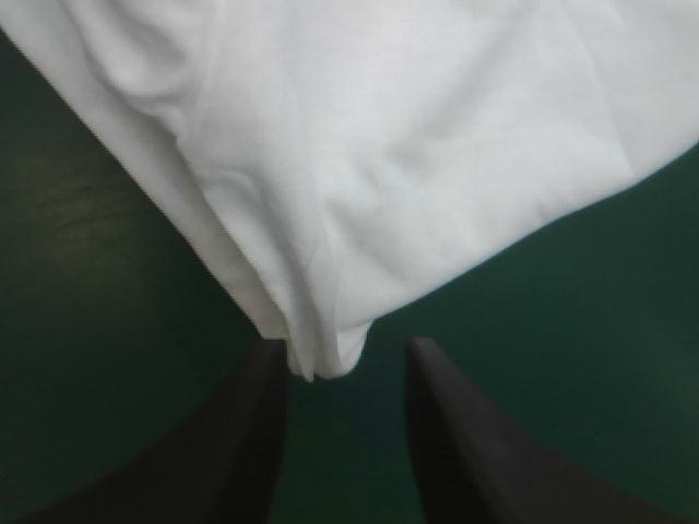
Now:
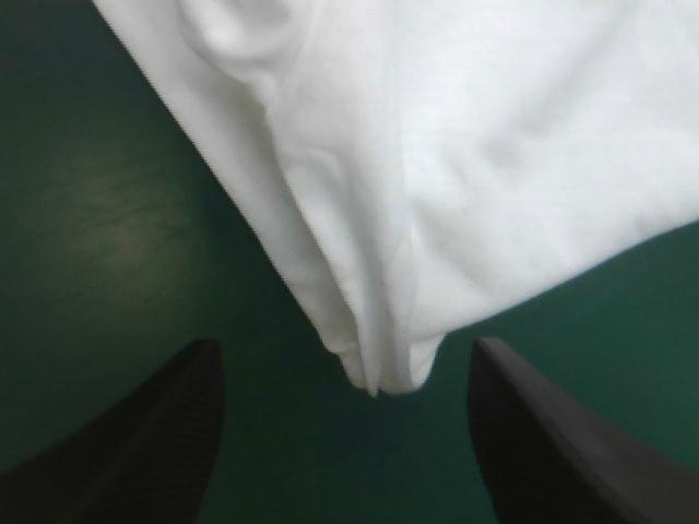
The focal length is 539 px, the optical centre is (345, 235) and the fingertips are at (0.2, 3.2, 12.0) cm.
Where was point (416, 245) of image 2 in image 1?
[336, 244]
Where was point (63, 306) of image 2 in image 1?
[7, 318]
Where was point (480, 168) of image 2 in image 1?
[389, 171]
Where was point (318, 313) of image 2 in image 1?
[253, 310]
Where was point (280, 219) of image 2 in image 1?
[209, 226]
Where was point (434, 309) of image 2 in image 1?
[358, 300]
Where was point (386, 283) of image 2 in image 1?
[307, 284]
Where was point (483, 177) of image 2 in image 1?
[393, 179]
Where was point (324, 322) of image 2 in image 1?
[260, 317]
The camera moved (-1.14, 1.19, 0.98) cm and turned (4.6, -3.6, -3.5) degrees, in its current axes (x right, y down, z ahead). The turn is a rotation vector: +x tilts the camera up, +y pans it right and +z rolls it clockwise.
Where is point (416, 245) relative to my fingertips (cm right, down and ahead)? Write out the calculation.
Match in image 1: (336, 244)
Lens distortion: small
Corrected for the turn = (336, 244) rotated by (-4.6, 3.6, 3.5) degrees = (368, 288)
Shift in x = 368 - 416 = -48 px
Pixels from centre = 368 - 345 = 23 px
Depth = (focal length * move right - pixels from centre * move ahead) / shift = (539 * (-1.14) - 23 * 0.98) / (-48) = (-614.46 - 22.54) / (-48) = -637 / (-48) = 13.3 cm
Right of the camera = (x - centre x) * depth / focal length = (416 - 345) * 13.3 / 539 = 1.8 cm
Down from the camera = (y - centre y) * depth / focal length = (245 - 235) * 13.3 / 539 = 0.2 cm
Offset = (right, down, depth) - fingertips = (1.8, 0.2, 13.3) - (0.2, 3.2, 12.0) = (1.6, -3.0, 1.3) cm
If I closed now, would that point be between the fingertips? no
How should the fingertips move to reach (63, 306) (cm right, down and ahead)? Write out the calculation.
Match in image 1: (7, 318)
Lens distortion: small
Corrected for the turn = (7, 318) rotated by (-4.6, 3.6, 3.5) degrees = (43, 340)
Shift in y = 340 - 306 = 34 px
Pixels from centre = 340 - 235 = 105 px
Depth = (focal length * move down - pixels from centre * move ahead) / shift = (539 * 1.19 - 105 * 0.98) / 34 = (641.41 - 102.9) / 34 = 538.51 / 34 = 15.8 cm
Right of the camera ~ -8.1 cm
Down from the camera ~ 2.1 cm
Offset = (right, down, depth) - fingertips = (-8.1, 2.1, 15.8) - (0.2, 3.2, 12.0) = (-8.3, -1.1, 3.8) cm
If I closed now, would that point be between the fingertips? no
